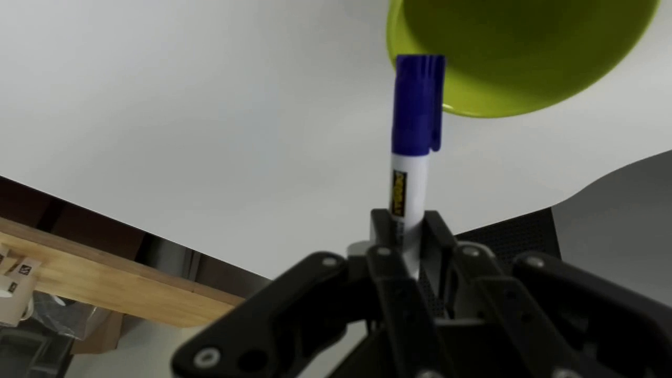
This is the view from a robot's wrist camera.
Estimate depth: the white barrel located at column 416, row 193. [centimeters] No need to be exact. 15 cm
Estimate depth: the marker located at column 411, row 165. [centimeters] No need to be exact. 15 cm
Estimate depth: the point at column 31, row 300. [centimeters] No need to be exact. 109 cm
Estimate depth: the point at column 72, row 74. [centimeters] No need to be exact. 32 cm
